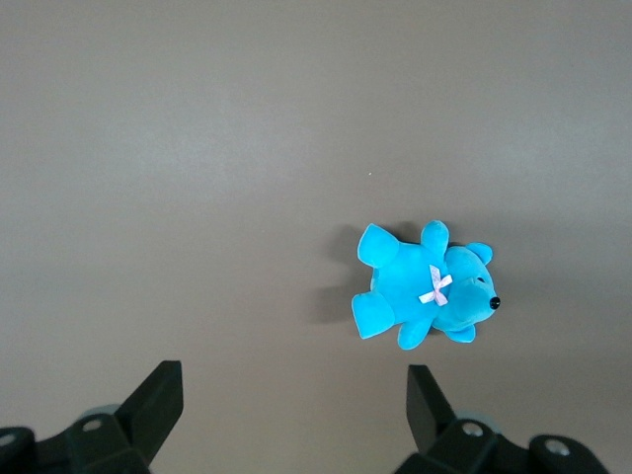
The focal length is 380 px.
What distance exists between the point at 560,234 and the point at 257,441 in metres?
0.558

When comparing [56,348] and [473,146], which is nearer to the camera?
[473,146]

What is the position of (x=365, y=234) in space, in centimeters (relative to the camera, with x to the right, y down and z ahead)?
(6.0, -1.0, 48.9)

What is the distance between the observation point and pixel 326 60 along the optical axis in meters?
0.513

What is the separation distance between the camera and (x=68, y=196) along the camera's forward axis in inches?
22.00

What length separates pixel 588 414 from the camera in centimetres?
57.8

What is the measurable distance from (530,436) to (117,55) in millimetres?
825

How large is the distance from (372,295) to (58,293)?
477mm

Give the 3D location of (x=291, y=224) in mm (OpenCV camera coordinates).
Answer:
(-39, -25, 553)

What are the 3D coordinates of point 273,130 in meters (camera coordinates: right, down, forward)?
(-0.064, -0.155, 0.532)

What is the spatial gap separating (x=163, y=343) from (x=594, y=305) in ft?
2.119

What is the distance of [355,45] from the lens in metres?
0.508

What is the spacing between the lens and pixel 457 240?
0.545m

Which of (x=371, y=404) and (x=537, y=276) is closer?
(x=537, y=276)

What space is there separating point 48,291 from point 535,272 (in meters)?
0.729

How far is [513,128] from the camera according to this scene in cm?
51.8

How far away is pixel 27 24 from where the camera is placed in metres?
0.521

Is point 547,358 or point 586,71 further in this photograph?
point 547,358

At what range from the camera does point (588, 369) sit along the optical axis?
56.8 centimetres

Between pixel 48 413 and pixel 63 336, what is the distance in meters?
0.141

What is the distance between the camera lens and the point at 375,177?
536 mm
